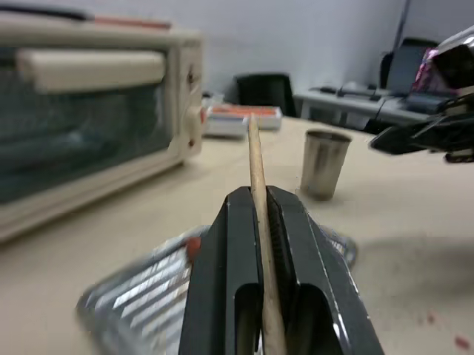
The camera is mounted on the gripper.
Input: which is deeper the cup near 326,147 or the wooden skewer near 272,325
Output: cup
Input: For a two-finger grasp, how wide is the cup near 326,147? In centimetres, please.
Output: 5.1
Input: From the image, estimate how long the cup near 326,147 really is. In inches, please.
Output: 3.8
